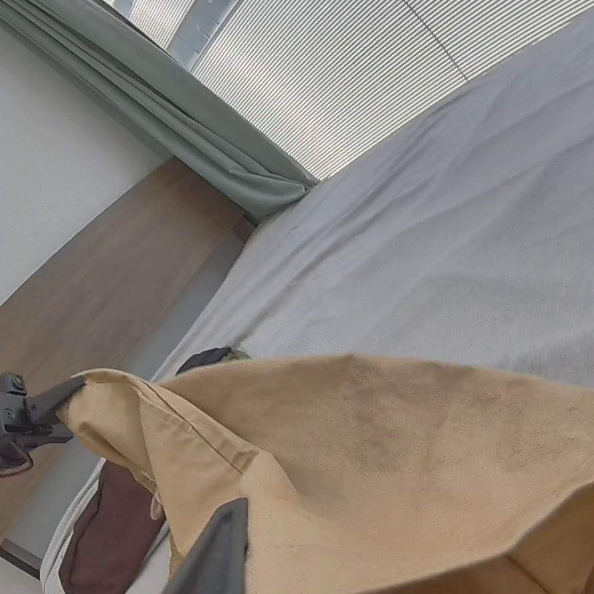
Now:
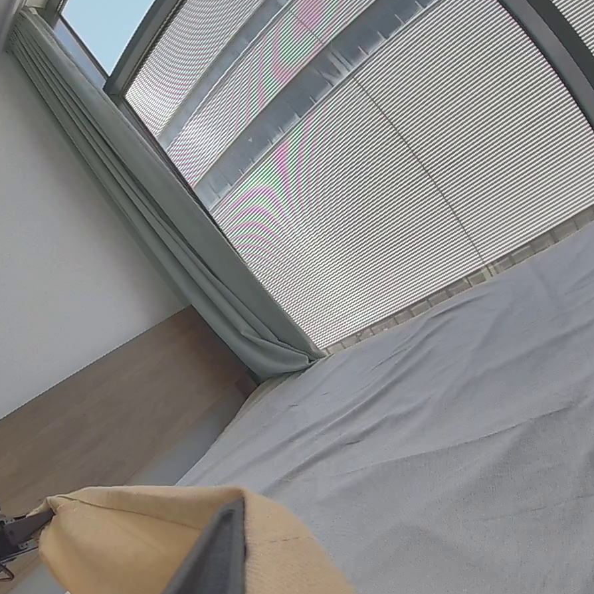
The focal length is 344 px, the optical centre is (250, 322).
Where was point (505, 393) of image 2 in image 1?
[519, 145]
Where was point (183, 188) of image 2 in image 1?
[139, 35]
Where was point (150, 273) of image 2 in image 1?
[123, 134]
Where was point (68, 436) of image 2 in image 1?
[71, 307]
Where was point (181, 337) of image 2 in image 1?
[168, 189]
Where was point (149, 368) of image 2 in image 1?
[140, 225]
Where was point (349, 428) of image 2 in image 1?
[354, 223]
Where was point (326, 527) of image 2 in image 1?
[342, 308]
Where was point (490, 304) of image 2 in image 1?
[491, 88]
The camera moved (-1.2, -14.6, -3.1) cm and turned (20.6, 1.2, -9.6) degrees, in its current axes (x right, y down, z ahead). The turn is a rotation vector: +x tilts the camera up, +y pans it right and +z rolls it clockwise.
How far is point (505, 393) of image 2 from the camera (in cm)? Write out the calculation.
Same point in image 1: (519, 145)
Lens distortion: too large to triangulate
Depth: about 45.8 cm
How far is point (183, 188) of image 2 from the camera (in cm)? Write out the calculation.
Same point in image 1: (139, 35)
Lens distortion: too large to triangulate
Depth: about 140.4 cm
